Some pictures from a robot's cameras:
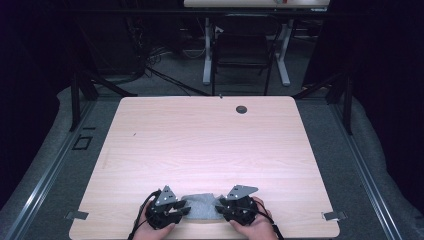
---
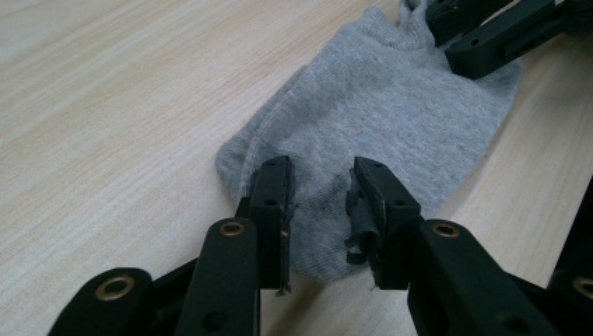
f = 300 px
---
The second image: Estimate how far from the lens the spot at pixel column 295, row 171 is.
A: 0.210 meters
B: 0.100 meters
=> B: 0.100 meters
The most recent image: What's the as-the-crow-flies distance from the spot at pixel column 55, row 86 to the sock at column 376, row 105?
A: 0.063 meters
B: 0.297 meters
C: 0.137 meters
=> C: 0.137 meters
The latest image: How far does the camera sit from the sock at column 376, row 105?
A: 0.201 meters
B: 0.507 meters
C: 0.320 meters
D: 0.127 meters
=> D: 0.127 meters
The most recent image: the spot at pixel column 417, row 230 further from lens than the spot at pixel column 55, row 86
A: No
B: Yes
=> A: No
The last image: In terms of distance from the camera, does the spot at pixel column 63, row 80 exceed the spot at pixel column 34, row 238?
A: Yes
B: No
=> A: Yes
